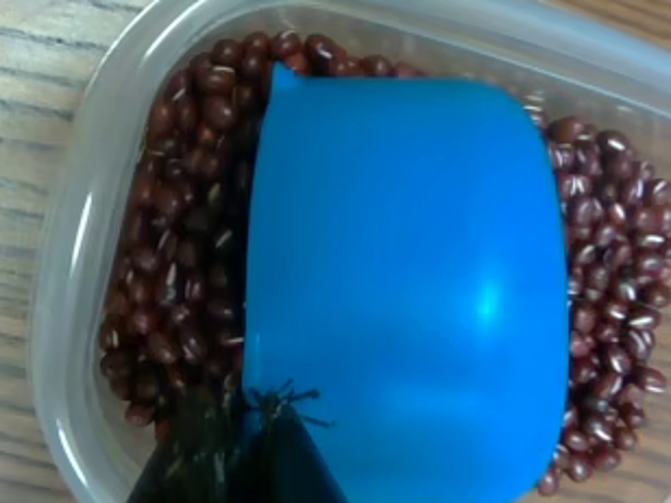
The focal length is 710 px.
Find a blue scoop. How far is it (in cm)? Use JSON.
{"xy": [406, 321], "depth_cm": 10.4}
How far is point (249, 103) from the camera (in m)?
0.147
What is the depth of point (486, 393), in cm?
10.6
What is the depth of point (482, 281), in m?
0.106
